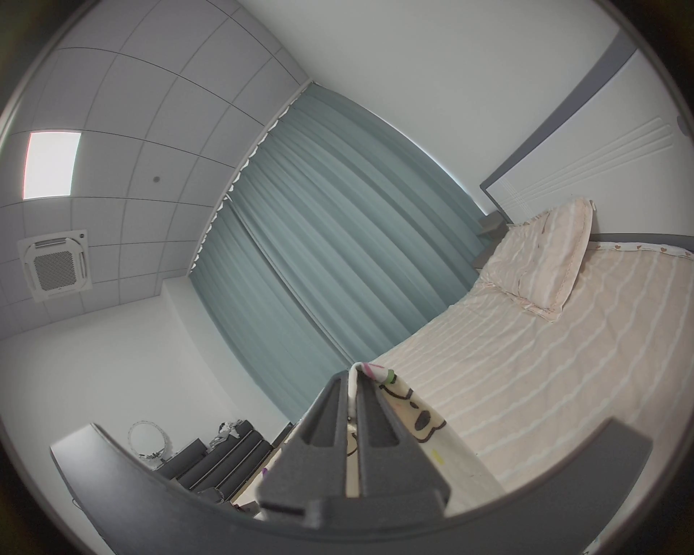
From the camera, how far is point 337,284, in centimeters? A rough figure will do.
Its depth is about 169 cm.
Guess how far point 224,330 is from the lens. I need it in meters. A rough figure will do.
That's 2.38 m.
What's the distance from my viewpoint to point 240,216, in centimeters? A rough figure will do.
About 198 cm from the camera.
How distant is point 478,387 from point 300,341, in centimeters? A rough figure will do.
I get 177 cm.
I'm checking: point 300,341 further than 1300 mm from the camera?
yes
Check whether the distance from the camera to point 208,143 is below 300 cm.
yes
